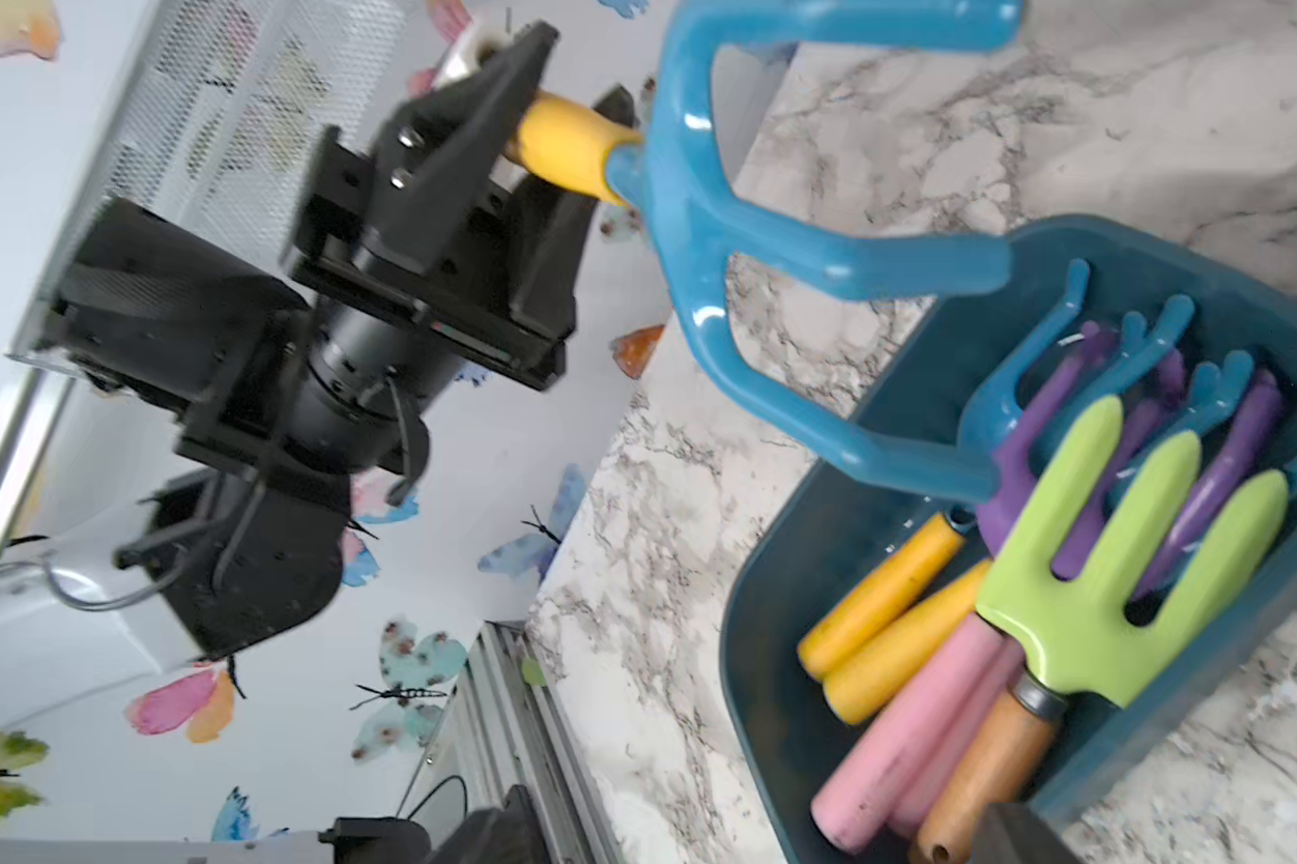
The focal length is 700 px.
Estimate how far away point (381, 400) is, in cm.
26.0
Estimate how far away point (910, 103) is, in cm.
46.9
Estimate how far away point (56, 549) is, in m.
0.270
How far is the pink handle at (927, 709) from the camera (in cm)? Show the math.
True span ≈ 10.0 cm
Edge pixels: (828, 838), (991, 627)
Span in pixels = √((991 − 828)² + (838 − 627)²) = 267 px
Distance = focal length × true span ÷ span in pixels = 700 × 10.0 ÷ 267 = 26.2 cm
